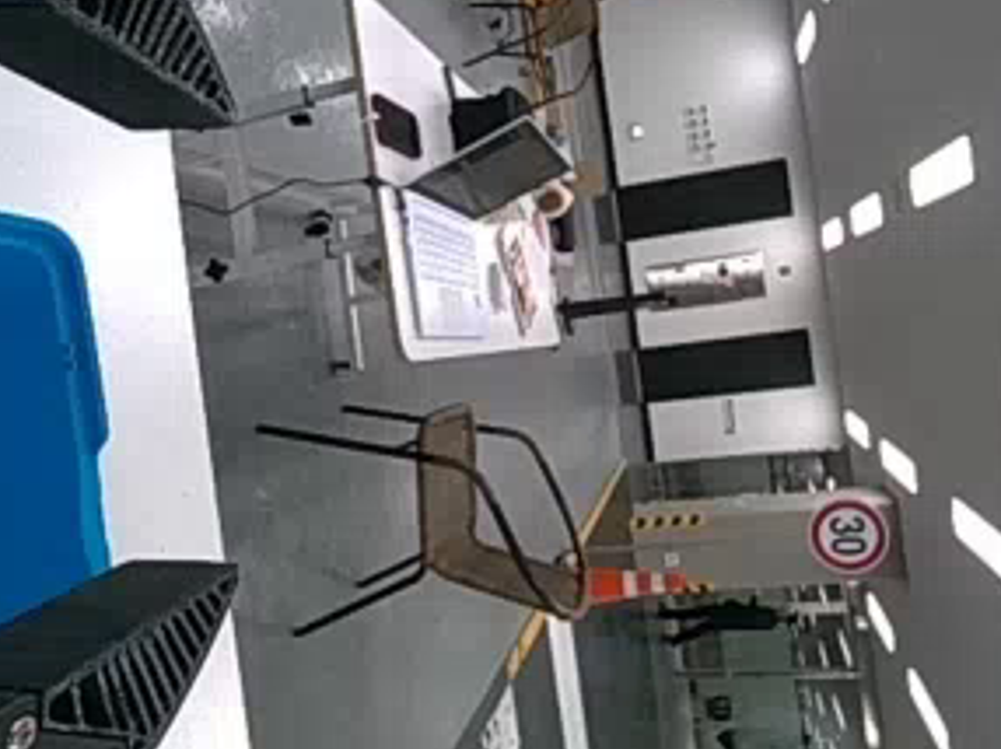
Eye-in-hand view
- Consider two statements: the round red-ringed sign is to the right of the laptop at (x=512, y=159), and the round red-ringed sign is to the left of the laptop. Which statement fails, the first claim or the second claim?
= the second claim
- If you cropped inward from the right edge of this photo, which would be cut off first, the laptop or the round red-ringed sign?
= the round red-ringed sign
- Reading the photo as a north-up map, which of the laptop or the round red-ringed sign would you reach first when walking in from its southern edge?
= the round red-ringed sign
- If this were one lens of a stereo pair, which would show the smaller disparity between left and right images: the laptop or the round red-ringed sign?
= the round red-ringed sign
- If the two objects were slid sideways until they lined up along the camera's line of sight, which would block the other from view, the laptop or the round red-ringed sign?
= the laptop
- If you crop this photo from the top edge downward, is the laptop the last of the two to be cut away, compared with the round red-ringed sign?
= no
